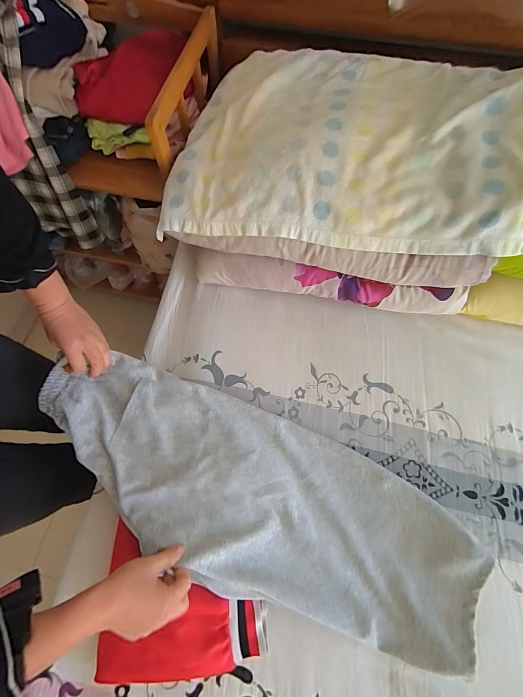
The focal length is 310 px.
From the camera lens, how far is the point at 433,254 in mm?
494

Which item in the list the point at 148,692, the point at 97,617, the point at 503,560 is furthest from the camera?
the point at 503,560

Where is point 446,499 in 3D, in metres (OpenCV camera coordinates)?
(0.317, 0.256, 0.541)

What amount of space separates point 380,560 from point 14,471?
1.893 ft

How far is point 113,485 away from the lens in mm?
461

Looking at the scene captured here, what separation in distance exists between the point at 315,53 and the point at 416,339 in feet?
1.850

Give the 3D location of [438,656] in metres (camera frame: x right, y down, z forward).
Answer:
(0.239, 0.414, 0.434)

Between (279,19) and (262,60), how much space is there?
101mm

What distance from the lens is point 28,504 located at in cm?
47.6

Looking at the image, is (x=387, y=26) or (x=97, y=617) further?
(x=387, y=26)

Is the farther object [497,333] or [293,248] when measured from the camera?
[497,333]

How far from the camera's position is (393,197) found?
480 millimetres

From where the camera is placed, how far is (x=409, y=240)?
49.3cm

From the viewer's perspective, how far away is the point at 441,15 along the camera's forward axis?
0.527 m

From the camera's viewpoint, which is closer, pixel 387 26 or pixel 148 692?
pixel 148 692

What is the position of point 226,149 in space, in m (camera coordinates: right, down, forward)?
(-0.061, -0.348, 0.523)

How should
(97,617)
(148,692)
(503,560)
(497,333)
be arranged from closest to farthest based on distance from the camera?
(97,617), (148,692), (503,560), (497,333)

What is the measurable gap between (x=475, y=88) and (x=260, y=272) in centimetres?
45.2

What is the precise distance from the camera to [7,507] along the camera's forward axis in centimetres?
45.7

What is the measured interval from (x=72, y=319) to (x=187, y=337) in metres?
0.202

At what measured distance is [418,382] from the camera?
0.597 metres

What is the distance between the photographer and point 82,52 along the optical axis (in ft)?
1.805

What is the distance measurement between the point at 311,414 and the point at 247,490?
17.6 cm
